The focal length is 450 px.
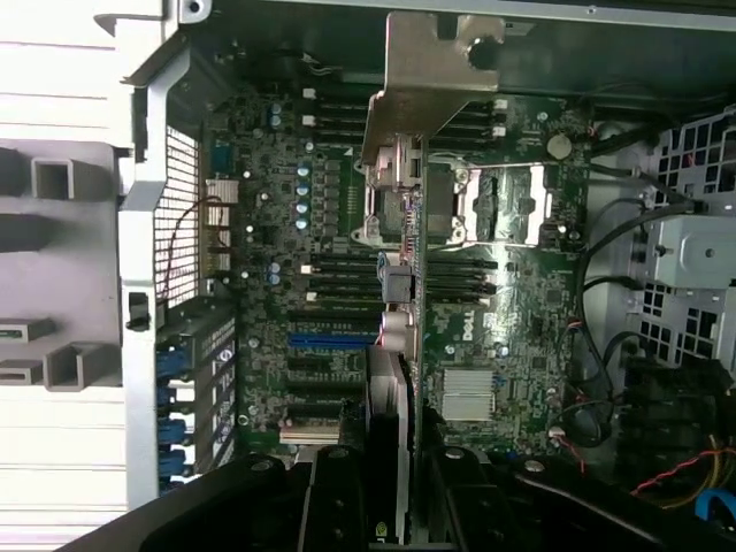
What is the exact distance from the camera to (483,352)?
1.262ft

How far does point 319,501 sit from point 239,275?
30.4 cm

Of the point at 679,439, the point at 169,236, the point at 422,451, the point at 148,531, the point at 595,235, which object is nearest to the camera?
the point at 148,531

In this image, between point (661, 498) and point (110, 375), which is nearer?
point (661, 498)

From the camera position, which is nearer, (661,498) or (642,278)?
(661,498)

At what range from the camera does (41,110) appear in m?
0.370

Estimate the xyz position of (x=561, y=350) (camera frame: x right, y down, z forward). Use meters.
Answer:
(0.167, 0.059, 0.388)

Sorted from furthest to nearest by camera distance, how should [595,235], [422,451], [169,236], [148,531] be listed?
[595,235] → [169,236] → [422,451] → [148,531]

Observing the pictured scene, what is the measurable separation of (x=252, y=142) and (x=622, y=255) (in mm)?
329

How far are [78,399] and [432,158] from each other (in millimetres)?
373

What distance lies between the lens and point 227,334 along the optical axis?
341 mm

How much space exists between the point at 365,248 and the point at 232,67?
162 mm

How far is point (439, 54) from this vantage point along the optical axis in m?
0.094

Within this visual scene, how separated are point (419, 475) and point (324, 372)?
269 mm

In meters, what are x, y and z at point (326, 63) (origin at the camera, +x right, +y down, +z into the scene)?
(-0.030, -0.157, 0.325)

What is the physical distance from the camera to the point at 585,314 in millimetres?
394

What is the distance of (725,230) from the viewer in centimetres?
29.7

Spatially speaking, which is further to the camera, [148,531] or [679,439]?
[679,439]

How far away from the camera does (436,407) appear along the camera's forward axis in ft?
1.278

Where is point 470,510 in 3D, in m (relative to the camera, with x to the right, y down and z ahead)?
(0.019, 0.042, 0.082)

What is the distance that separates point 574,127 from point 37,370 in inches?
19.10

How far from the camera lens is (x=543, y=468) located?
101mm

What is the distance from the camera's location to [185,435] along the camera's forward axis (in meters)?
0.273
